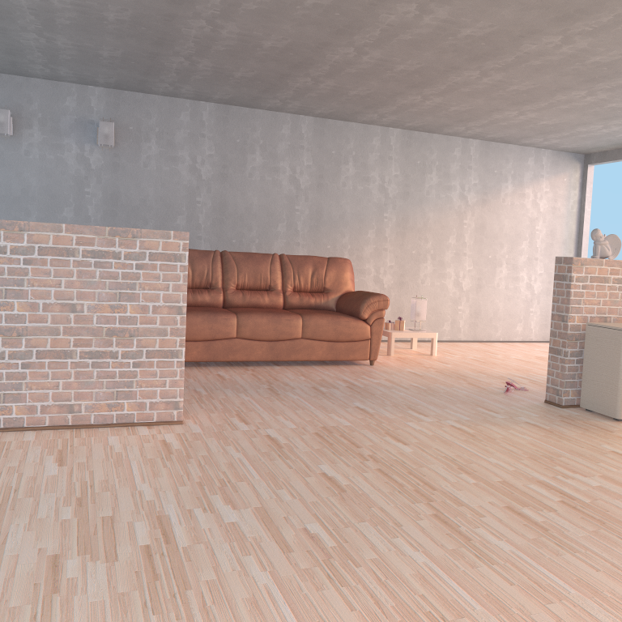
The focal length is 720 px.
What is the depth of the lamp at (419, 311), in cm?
757.7
